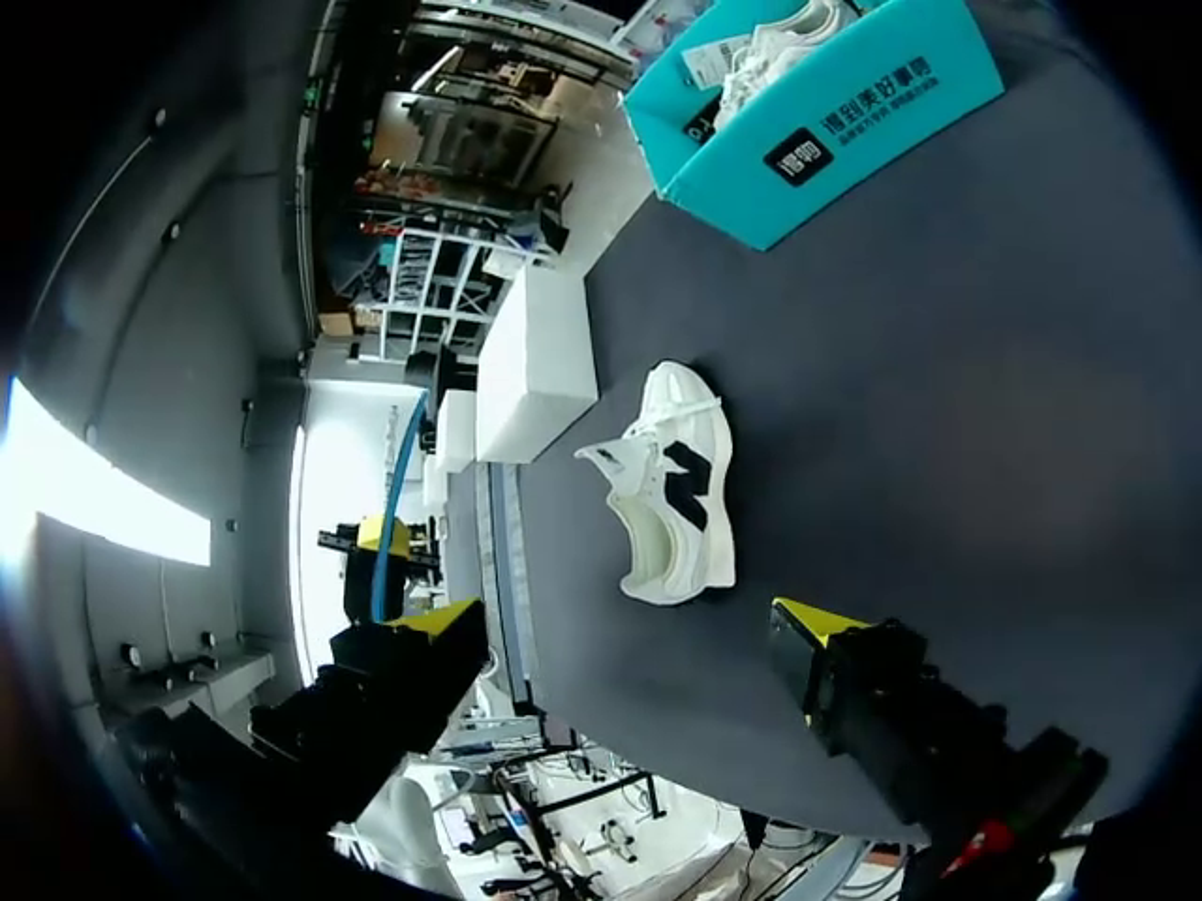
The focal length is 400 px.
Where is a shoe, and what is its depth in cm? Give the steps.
Position in the image: (665, 468)
Edge pixels: (607, 504), (727, 464)
Apparent size = √((727 − 607)² + (504 − 464)²) = 126 px
Actual size ≈ 14.3 cm
Depth = focal length × actual size ÷ apparent size = 400 × 14.3 ÷ 126 = 45.4 cm
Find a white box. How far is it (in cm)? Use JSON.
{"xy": [536, 385], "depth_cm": 64.0}
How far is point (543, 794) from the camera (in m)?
3.10
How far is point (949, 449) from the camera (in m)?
0.24
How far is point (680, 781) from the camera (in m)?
0.46
